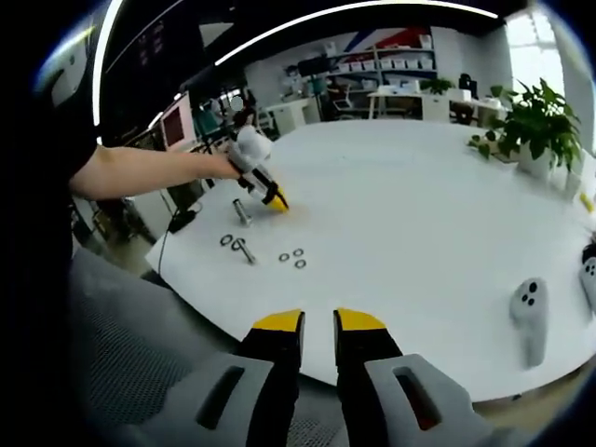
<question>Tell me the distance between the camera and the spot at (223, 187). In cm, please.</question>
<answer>69.0 cm.</answer>
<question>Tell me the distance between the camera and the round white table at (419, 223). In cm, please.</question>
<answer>32.9 cm.</answer>
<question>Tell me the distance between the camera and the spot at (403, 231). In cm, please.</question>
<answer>32.7 cm.</answer>
